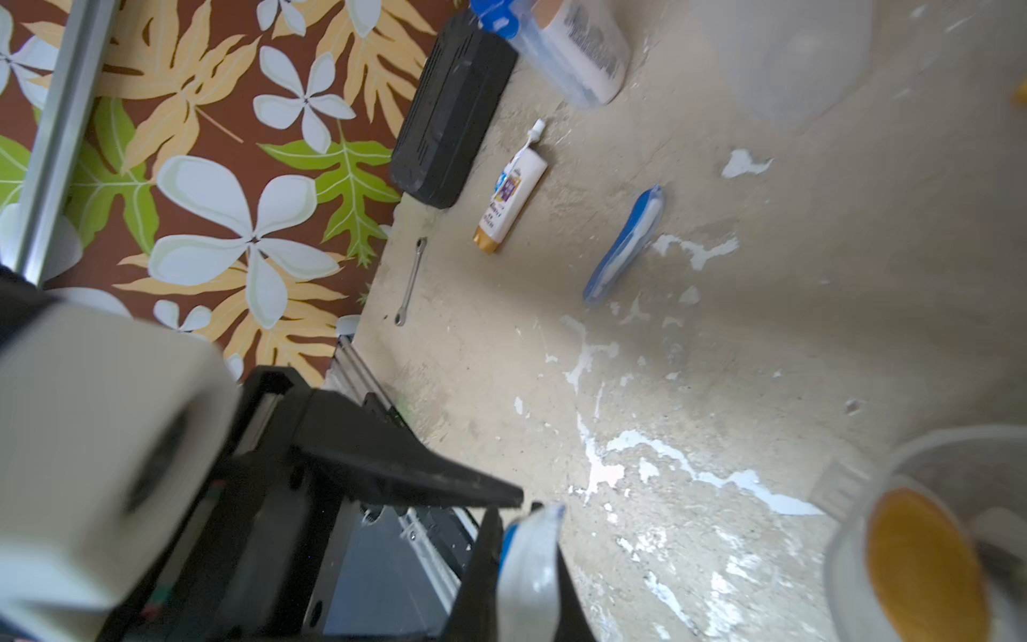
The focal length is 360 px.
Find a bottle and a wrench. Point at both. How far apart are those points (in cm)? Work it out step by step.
Bottle: at (568, 36), depth: about 30.8 cm
Wrench: at (422, 242), depth: about 58.0 cm
Gap in the image plane: about 22.0 cm
Depth gap = 58.0 - 30.8 = 27.2 cm
Total distance = sqrt(gap in the image plane^2 + depth gap^2) = sqrt(22.0^2 + 27.2^2) = 35.0 cm
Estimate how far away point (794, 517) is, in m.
0.211
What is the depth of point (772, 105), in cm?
26.2
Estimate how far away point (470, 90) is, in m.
0.477
